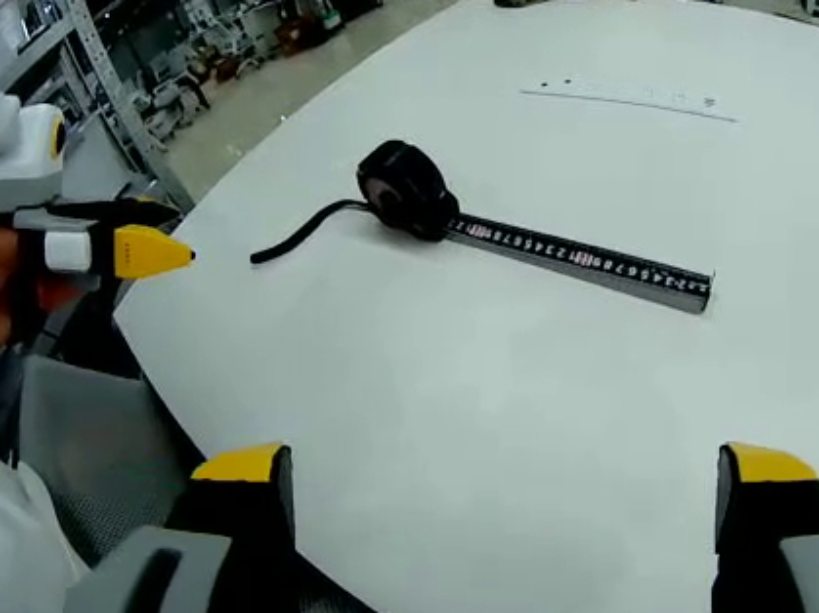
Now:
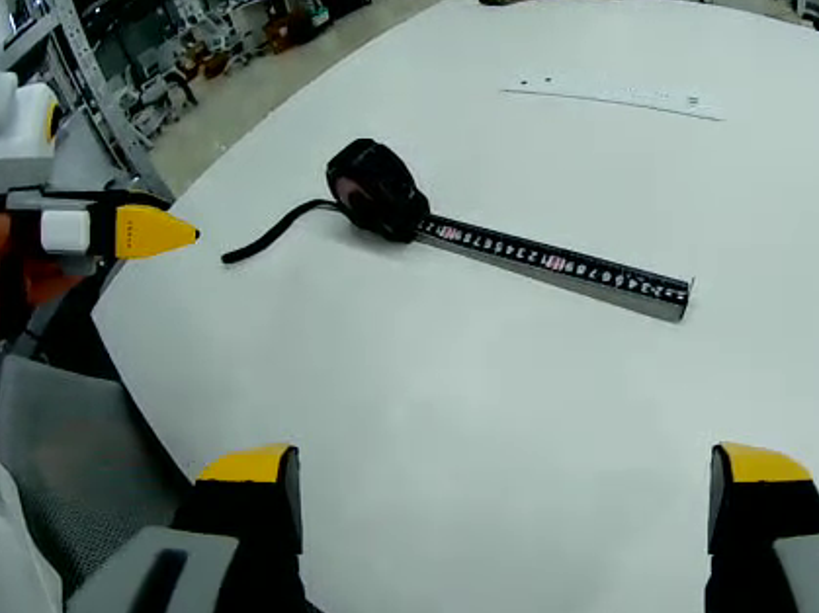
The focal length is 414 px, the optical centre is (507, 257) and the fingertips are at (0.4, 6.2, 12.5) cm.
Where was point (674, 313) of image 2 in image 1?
[697, 305]
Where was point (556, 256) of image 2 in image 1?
[583, 252]
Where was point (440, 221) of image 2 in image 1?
[470, 220]
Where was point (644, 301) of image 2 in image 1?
[668, 294]
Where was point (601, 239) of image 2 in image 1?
[625, 236]
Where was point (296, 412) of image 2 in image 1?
[322, 405]
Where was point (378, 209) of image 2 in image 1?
[408, 209]
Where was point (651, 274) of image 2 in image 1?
[675, 268]
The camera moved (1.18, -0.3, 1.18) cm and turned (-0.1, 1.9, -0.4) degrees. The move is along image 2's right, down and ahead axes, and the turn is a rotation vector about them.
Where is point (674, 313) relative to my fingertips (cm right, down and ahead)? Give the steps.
Same point in image 1: (697, 305)
Lens distortion: small
Without the rotation = (697, 305) rotated by (0.1, -1.9, 0.4) degrees = (680, 305)
Parallax in y = 305 − 313 = -8 px, too small to triangulate
Depth by eye ≈ 27.2 cm
Right of the camera ≈ 11.7 cm
Down from the camera ≈ 3.9 cm
From the fingertips = (right, down, depth) − fingertips = (11.7, 3.9, 27.2) − (0.4, 6.2, 12.5) = (11.3, -2.3, 14.7) cm
If I closed now, would that point be between the fingertips? no
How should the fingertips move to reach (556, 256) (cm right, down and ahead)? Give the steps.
Same point in image 1: (583, 252)
Lens distortion: too large to triangulate
Depth by eye ≈ 31.5 cm
Right of the camera = (x − centre x) × depth ÷ focal length = (556 − 507) × 31.5 ÷ 414 = 3.7 cm
Down from the camera = (y − centre y) × depth ÷ focal length = (256 − 257) × 31.5 ÷ 414 = -0.1 cm
From the fingertips = (right, down, depth) − fingertips = (3.7, -0.1, 31.5) − (0.4, 6.2, 12.5) = (3.3, -6.3, 19.0) cm
If I closed now, would that point be between the fingertips? no
